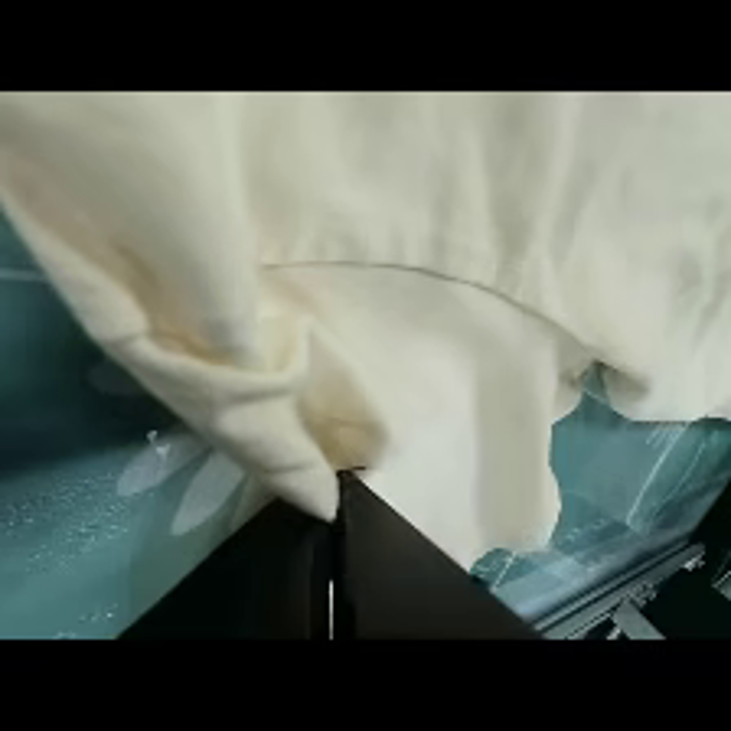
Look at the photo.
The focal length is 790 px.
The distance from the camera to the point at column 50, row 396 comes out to 0.129 m.
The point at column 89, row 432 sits 0.139 m from the camera.
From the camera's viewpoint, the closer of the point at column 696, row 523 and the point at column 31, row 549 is the point at column 31, row 549.
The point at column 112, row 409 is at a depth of 0.139 m.
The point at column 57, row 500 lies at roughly 0.143 m from the camera.
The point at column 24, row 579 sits 0.149 m from the camera.
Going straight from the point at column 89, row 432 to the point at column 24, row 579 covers 0.034 m.
